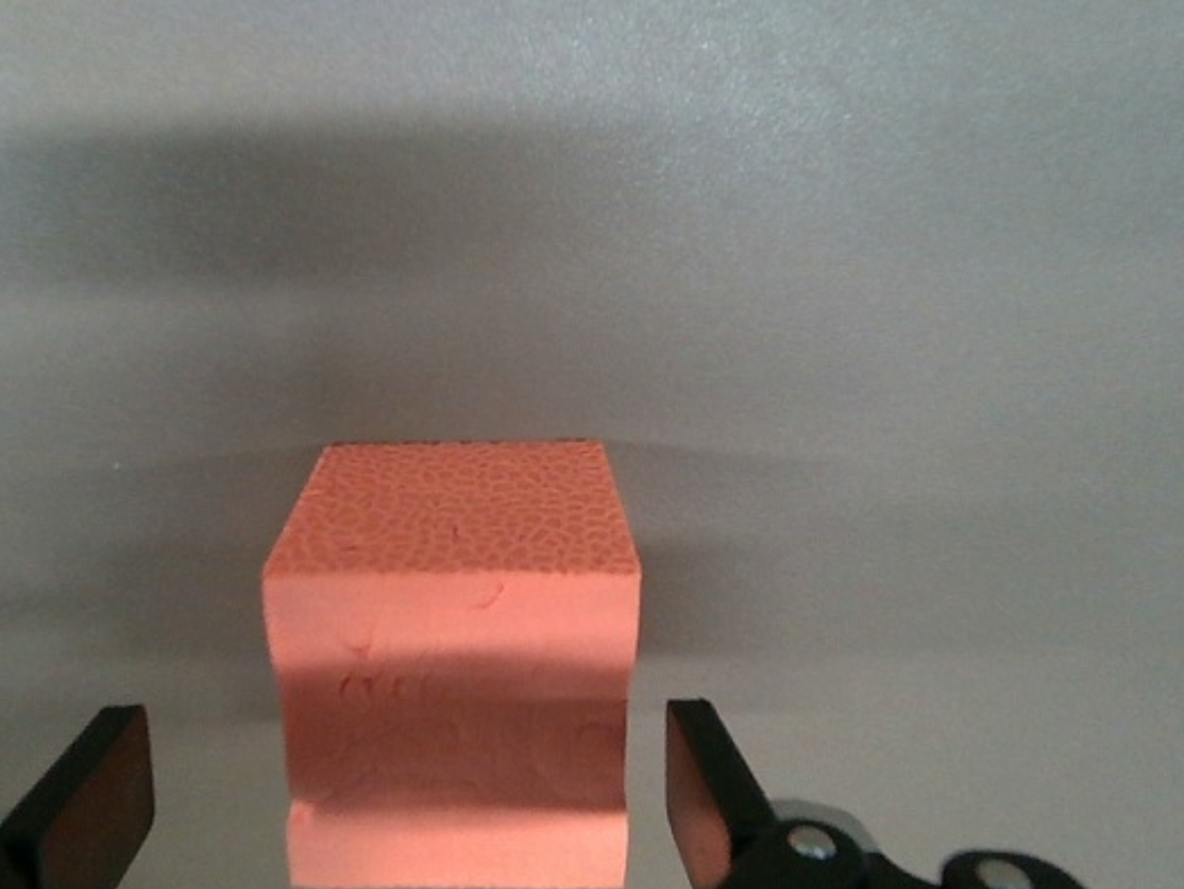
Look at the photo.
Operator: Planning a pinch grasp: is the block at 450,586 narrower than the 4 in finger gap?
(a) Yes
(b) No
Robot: (a)
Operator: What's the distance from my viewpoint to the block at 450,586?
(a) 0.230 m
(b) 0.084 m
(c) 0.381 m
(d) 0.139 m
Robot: (d)
